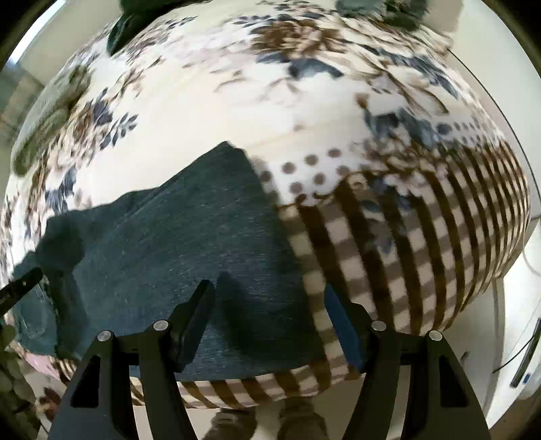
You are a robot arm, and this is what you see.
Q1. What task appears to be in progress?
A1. The task appears to be handling or folding a dark piece of fabric on a bed.

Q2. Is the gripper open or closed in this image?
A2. It appears to be open.

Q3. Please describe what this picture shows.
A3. The picture shows a dark piece of fabric lying on a bedspread with floral and checkered patterns, with black gripper parts visible along the lower edge.

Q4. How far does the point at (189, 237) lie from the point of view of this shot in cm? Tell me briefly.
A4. It's 15.7 centimetres away.

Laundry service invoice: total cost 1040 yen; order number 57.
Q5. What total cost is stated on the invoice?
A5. The stated total cost is 1040 yen.

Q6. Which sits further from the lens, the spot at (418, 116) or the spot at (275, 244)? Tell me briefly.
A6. It's the spot at (418, 116).

